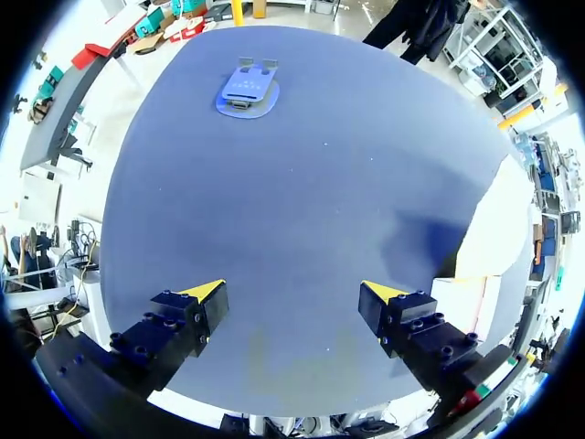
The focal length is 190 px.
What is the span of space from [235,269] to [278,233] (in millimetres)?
62

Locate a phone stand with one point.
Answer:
[248,91]

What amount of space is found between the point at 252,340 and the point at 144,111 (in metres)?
0.372

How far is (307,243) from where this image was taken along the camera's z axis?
0.207 m

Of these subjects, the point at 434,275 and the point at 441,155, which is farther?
the point at 441,155

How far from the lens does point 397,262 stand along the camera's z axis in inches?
8.36

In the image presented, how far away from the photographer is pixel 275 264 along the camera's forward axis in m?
0.201

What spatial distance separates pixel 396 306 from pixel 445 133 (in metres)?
0.352

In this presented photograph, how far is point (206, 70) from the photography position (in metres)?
0.226

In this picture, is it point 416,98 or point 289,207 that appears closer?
point 289,207

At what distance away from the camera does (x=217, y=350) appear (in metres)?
0.181

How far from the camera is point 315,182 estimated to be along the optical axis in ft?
0.710

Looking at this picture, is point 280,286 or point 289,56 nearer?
point 280,286

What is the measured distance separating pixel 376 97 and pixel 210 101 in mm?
248

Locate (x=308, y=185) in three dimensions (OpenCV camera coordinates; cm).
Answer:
(1.6, -3.3, 21.5)

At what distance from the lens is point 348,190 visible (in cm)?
21.8

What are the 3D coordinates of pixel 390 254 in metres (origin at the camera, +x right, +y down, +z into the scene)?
(0.119, 0.049, 0.213)

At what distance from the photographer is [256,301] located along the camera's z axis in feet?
0.639
